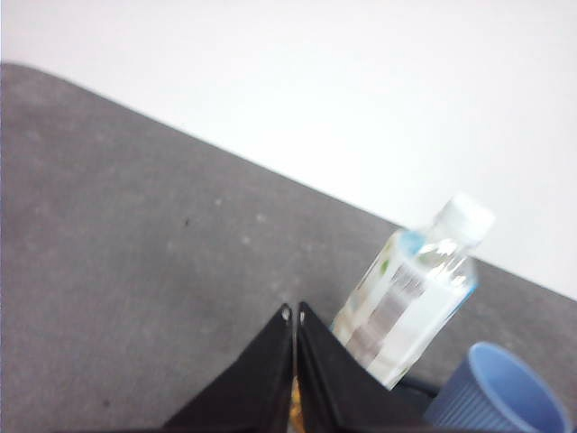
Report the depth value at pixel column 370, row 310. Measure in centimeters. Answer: 27.5 cm
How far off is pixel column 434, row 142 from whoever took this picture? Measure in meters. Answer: 0.727 m
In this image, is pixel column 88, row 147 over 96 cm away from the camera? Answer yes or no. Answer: no
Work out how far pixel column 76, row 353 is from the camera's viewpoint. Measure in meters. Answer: 0.294 m
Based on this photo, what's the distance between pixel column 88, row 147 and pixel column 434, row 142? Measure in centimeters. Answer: 55.0 cm
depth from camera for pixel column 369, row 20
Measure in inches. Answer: 24.8 in
